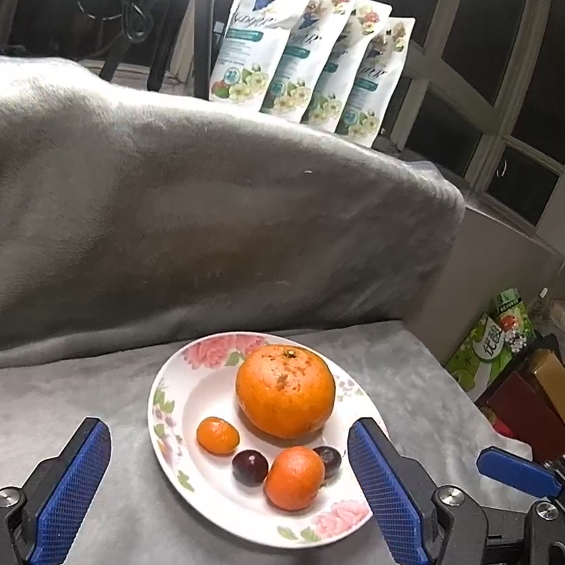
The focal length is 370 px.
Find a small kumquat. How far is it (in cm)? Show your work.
Position in the image: (217, 436)
Edges: (197, 427), (237, 446)
Size in pixels = √((237 − 197)² + (446 − 427)²) = 44 px
Physical size ≈ 2.9 cm
Depth = focal length × physical size / size in pixels = 370 × 2.9 / 44 = 24.4 cm
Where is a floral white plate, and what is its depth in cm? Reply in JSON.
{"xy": [177, 465], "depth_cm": 20.0}
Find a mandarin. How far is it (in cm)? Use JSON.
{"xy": [295, 478], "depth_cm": 20.0}
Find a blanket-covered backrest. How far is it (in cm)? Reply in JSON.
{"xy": [58, 215], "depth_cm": 20.1}
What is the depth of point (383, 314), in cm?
43.2
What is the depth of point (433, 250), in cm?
39.5
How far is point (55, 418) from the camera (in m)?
0.224
